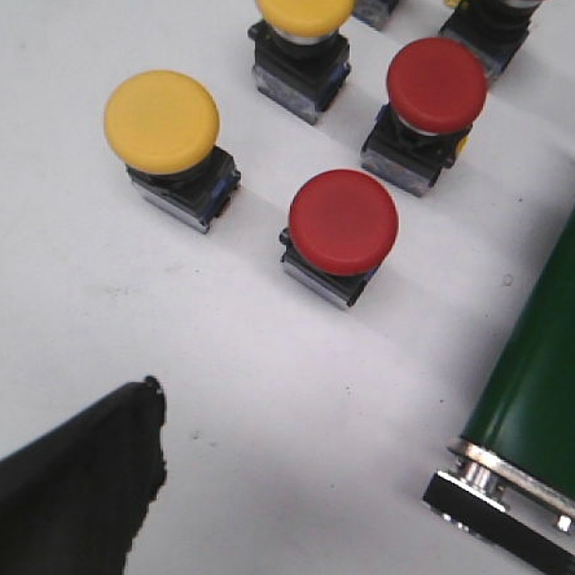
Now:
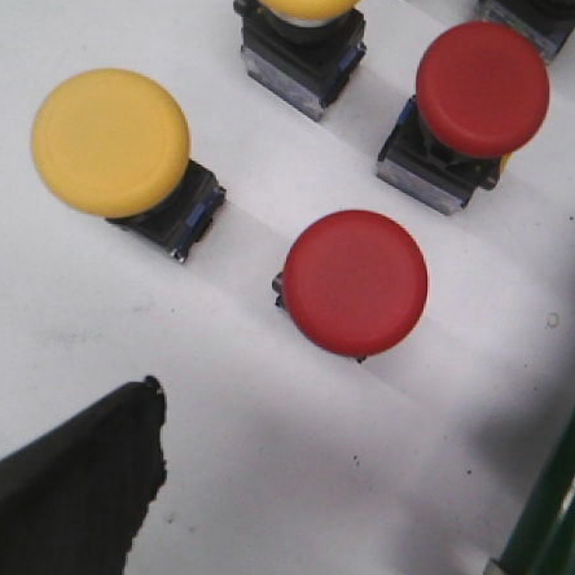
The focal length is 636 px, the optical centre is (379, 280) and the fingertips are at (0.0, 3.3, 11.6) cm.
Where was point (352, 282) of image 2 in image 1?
[340, 219]
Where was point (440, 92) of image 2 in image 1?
[404, 85]
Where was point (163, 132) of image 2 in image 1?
[201, 113]
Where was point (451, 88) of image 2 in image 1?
[412, 82]
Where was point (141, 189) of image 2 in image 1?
[182, 154]
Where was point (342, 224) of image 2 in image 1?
[332, 179]
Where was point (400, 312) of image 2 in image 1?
[377, 242]
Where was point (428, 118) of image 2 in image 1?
[396, 106]
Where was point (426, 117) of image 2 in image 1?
[395, 106]
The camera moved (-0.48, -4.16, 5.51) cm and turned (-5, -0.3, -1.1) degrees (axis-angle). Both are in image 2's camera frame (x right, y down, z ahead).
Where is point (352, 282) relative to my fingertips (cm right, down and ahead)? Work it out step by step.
Same point in image 1: (340, 219)
Lens distortion: small
Corrected for the turn = (340, 219) rotated by (5, 0.3, 1.1) degrees = (345, 162)
Parallax in y = 162 − 282 = -120 px
Pixels from centre = 162 − 280 = -118 px
Depth = (focal length × move down − pixels from centre × move ahead) ÷ parallax = (636 × (-4.16) − (-118) × 5.51) ÷ (-120) = (-2645.76 − (-650.18)) ÷ (-120) = -1995.58 ÷ (-120) = 16.6 cm
Right of the camera = (x − centre x) × depth ÷ focal length = (352 − 379) × 16.6 ÷ 636 = -0.7 cm
Down from the camera = (y − centre y) × depth ÷ focal length = (282 − 280) × 16.6 ÷ 636 = 0.1 cm
Offset = (right, down, depth) − fingertips = (-0.7, 0.1, 16.6) − (0.0, 3.3, 11.6) = (-0.7, -3.2, 5.0) cm
Would closing now pinch that exact spot? no
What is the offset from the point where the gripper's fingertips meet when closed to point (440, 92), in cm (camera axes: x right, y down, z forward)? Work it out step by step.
Same point in image 1: (404, 85)
Lens distortion: small
Corrected for the turn = (404, 85) rotated by (5, 0.3, 1.1) degrees = (413, 23)
Parallax in y = 23 − 92 = -69 px
Pixels from centre = 23 − 280 = -257 px
Depth = (focal length × move down − pixels from centre × move ahead) ÷ parallax = (636 × (-4.16) − (-257) × 5.51) ÷ (-69) = (-2645.76 − (-1416.07)) ÷ (-69) = -1229.69 ÷ (-69) = 17.8 cm
Right of the camera = (x − centre x) × depth ÷ focal length = (440 − 379) × 17.8 ÷ 636 = 1.7 cm
Down from the camera = (y − centre y) × depth ÷ focal length = (92 − 280) × 17.8 ÷ 636 = -5.3 cm
Offset = (right, down, depth) − fingertips = (1.7, -5.3, 17.8) − (0.0, 3.3, 11.6) = (1.7, -8.6, 6.2) cm
Would closing now pinch that exact spot? no
